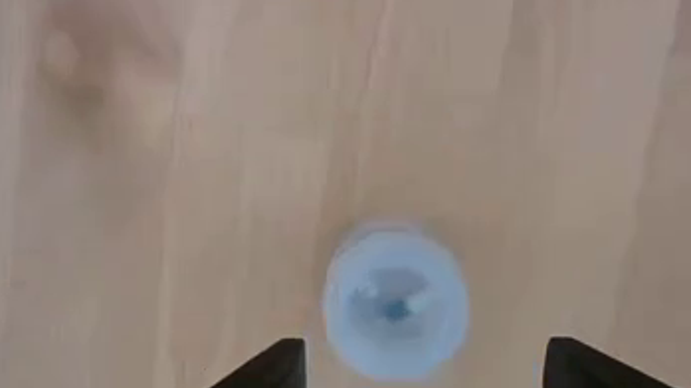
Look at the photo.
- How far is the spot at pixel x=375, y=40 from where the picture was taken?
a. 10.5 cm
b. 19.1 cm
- b
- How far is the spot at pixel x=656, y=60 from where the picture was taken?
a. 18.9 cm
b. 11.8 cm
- a
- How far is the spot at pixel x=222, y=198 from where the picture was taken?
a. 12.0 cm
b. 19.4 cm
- b
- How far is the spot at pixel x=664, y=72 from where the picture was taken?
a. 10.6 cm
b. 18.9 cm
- b
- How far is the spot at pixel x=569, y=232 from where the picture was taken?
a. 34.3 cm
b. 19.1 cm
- b
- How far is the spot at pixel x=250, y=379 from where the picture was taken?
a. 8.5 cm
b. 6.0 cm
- a
